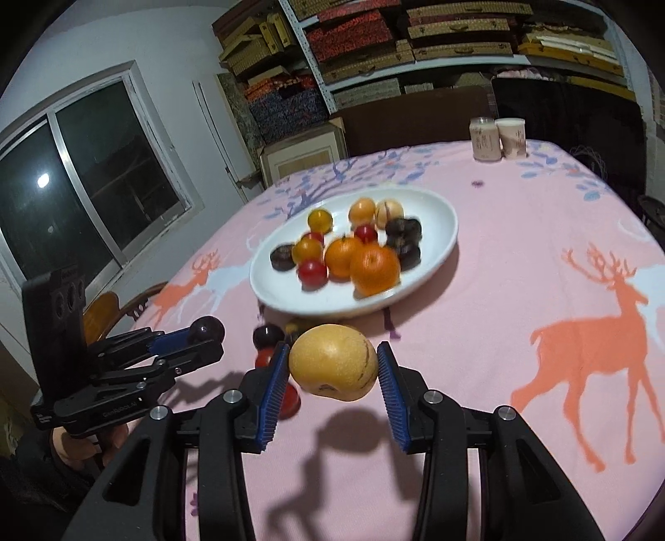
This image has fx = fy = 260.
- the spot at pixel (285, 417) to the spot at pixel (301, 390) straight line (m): 0.027
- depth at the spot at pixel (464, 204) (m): 0.330
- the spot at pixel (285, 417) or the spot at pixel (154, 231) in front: spot at pixel (285, 417)
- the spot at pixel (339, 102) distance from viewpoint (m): 1.233
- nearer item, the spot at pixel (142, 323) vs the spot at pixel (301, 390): spot at pixel (301, 390)
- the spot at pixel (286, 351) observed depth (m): 0.117
